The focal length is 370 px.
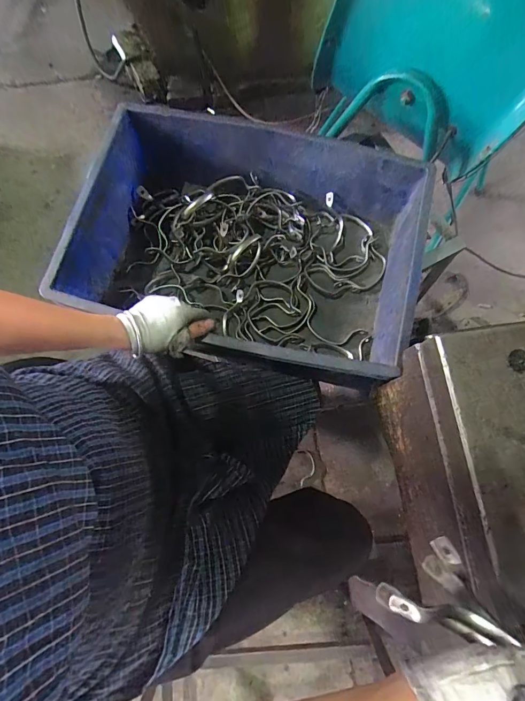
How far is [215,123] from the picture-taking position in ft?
1.88

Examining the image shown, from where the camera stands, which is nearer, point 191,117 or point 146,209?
point 191,117

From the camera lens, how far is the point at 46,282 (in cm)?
49.0

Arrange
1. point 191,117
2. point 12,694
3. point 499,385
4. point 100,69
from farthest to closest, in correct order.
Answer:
point 100,69 > point 191,117 > point 499,385 > point 12,694

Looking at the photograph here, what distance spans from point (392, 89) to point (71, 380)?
663 millimetres

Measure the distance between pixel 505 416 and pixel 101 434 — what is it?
385 millimetres

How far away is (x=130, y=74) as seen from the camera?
4.069 feet

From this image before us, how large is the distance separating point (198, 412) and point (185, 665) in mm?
282

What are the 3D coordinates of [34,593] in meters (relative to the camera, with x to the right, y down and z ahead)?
(-0.123, 0.131, 0.200)

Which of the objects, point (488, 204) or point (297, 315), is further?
point (488, 204)

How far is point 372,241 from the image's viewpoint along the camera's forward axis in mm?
686

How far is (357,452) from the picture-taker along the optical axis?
1.08m

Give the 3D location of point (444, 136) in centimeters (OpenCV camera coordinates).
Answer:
(31.2, -36.7, 63.4)

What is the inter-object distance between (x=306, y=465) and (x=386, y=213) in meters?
0.72

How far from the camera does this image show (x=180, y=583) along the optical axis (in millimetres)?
399

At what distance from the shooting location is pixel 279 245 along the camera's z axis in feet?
2.22

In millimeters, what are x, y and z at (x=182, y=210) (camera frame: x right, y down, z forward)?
(-143, -251, 663)

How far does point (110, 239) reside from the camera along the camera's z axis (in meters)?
0.65

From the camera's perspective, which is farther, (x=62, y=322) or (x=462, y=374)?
(x=62, y=322)

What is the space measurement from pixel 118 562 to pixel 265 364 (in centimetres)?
31.8

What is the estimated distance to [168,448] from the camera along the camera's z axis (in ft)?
1.50

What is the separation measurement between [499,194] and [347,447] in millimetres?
983

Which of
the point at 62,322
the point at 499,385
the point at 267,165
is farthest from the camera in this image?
the point at 267,165
